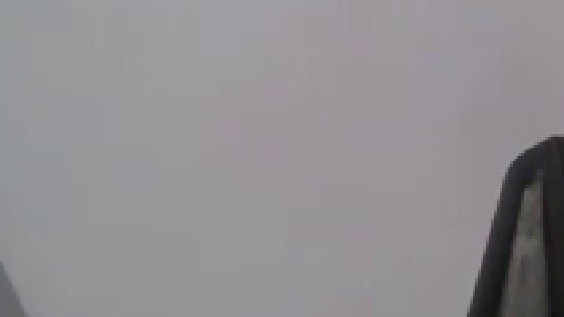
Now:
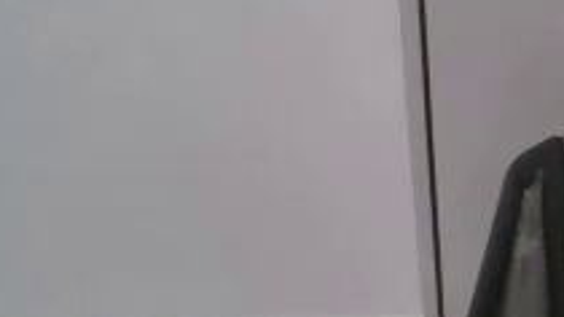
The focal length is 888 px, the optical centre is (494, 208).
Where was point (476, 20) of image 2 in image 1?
out of view
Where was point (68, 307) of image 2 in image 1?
out of view
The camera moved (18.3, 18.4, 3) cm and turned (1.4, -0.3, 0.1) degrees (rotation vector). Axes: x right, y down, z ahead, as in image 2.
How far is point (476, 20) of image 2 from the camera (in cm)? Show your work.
Match in image 1: out of view, so can't triangulate
Depth by eye ≈ 39.7 cm
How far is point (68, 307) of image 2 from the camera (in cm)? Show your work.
Match in image 1: out of view, so can't triangulate
Depth by eye ≈ 85.8 cm
